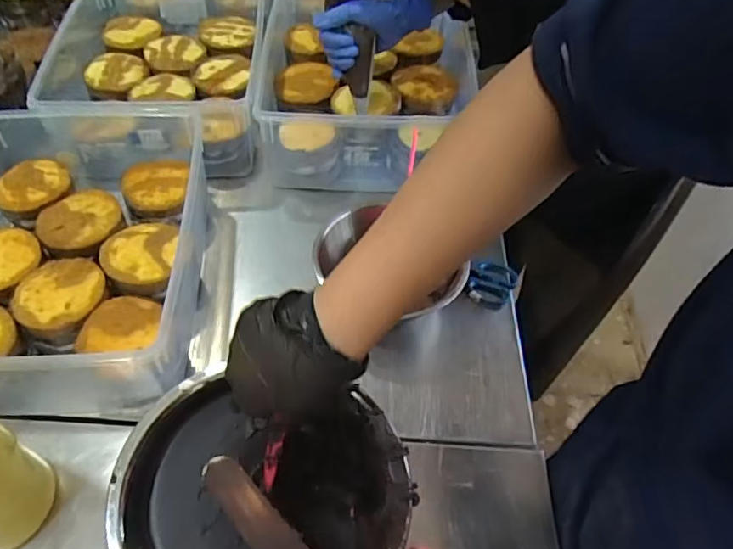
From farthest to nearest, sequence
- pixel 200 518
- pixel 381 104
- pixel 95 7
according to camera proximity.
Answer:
pixel 95 7 → pixel 381 104 → pixel 200 518

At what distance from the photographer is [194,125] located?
2.225ft

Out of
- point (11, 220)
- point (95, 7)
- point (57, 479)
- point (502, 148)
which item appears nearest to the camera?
point (502, 148)

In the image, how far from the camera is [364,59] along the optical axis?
2.308 ft

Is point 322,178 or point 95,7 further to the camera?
point 95,7

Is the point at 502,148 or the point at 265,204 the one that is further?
the point at 265,204

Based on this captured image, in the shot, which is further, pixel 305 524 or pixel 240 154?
pixel 240 154

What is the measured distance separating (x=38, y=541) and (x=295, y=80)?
654 millimetres

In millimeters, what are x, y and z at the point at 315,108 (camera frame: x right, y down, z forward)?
(-74, -229, 780)

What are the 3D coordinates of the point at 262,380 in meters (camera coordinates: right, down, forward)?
(-0.067, 0.069, 0.347)

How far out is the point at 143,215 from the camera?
656mm

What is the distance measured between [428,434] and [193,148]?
1.471 ft

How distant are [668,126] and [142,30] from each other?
0.812 meters

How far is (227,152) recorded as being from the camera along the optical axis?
2.500ft

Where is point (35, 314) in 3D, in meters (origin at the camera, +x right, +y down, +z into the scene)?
(-0.337, 0.040, 0.533)

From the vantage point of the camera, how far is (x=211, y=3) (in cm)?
91.1

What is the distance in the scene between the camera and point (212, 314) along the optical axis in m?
0.630

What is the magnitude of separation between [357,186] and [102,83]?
0.404m

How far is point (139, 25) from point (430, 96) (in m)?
0.479

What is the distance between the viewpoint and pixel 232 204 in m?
0.744

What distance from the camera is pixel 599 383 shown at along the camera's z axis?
4.502ft

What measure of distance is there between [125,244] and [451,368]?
39.5 cm

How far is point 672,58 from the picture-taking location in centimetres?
28.3
